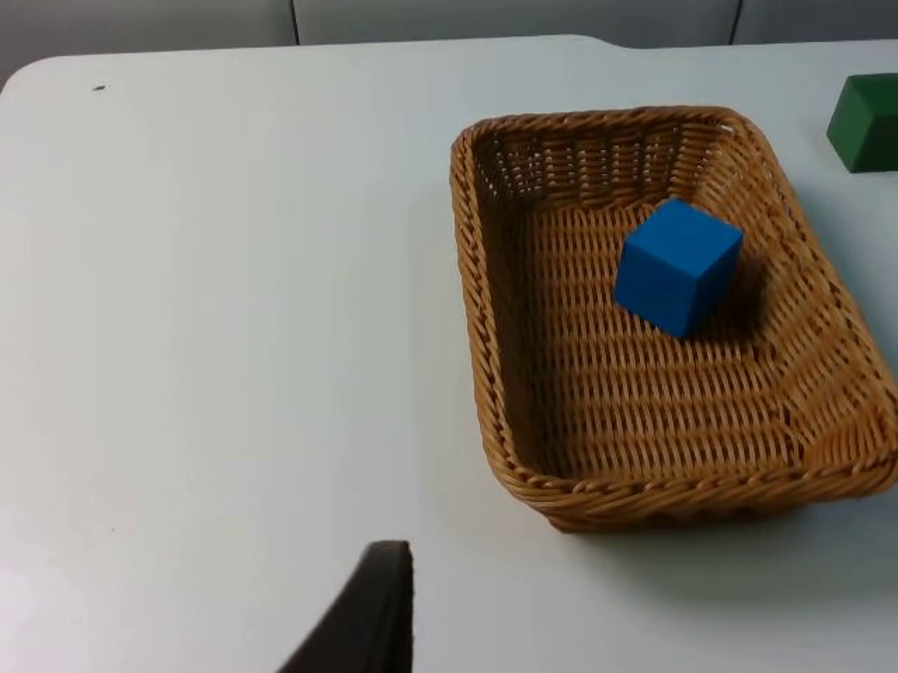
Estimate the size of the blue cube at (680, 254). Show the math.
True size ≈ 7.0 cm
Edge pixels: (648, 319), (702, 211)
Apparent size = sqrt((702 - 648)^2 + (319 - 211)^2) = 121 px
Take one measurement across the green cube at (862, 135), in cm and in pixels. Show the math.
True size ≈ 6.9 cm
Edge pixels: (862, 75), (862, 171)
Apparent size = 171 - 75 = 96 px
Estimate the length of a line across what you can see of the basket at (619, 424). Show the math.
True size ≈ 20.1 cm
Edge pixels: (469, 333), (848, 293)
Apparent size = sqrt((848 - 469)^2 + (333 - 293)^2) = 381 px
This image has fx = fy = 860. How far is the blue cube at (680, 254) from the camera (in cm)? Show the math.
Distance from the camera = focal length * true size / apparent size = 860 * 7.0 / 121 = 49.8 cm
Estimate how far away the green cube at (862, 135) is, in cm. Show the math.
Distance from the camera = focal length * true size / apparent size = 860 * 6.9 / 96 = 61.8 cm
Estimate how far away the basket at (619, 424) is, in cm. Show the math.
Distance from the camera = focal length * true size / apparent size = 860 * 20.1 / 381 = 45.4 cm
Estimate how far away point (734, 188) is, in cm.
56.2
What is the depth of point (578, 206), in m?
0.600
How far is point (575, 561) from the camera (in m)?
0.435
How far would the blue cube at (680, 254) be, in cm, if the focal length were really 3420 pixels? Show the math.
Distance from the camera = focal length * true size / apparent size = 3420 * 7.0 / 121 = 197.9 cm
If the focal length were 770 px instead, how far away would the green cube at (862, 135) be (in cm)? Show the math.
Distance from the camera = focal length * true size / apparent size = 770 * 6.9 / 96 = 55.3 cm
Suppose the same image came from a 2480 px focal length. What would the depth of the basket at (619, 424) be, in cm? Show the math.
Distance from the camera = focal length * true size / apparent size = 2480 * 20.1 / 381 = 130.8 cm
